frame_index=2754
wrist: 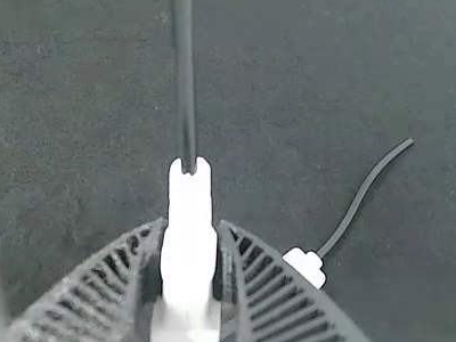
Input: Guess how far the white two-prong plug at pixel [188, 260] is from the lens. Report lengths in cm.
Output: Roughly 11.7 centimeters.
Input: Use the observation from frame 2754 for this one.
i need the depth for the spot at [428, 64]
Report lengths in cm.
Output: Roughly 40.7 centimeters.
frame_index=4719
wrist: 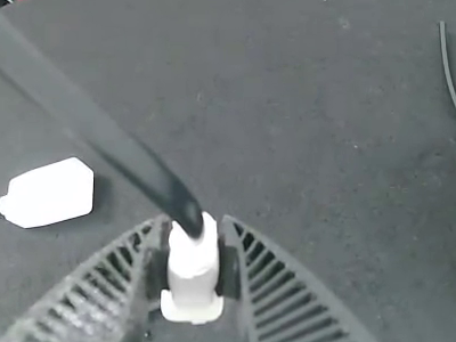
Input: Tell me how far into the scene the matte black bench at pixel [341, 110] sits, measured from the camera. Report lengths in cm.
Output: Roughly 28.2 centimeters.
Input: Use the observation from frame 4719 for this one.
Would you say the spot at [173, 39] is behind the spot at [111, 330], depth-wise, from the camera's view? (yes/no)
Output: Yes.
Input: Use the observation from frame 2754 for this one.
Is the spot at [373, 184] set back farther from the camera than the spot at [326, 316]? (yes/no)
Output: Yes.
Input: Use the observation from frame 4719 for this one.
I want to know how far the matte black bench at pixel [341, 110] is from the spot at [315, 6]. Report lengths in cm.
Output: Roughly 8.0 centimeters.
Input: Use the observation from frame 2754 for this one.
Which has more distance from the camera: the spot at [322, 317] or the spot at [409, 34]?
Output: The spot at [409, 34].
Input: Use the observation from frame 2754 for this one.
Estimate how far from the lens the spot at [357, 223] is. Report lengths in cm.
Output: Roughly 34.4 centimeters.
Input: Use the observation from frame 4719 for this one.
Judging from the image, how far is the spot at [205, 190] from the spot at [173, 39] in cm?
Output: Roughly 11.7 centimeters.
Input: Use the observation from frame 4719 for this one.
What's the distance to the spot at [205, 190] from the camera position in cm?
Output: Roughly 28.2 centimeters.
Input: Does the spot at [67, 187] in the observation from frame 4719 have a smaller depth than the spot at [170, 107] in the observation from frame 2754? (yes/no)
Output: Yes.
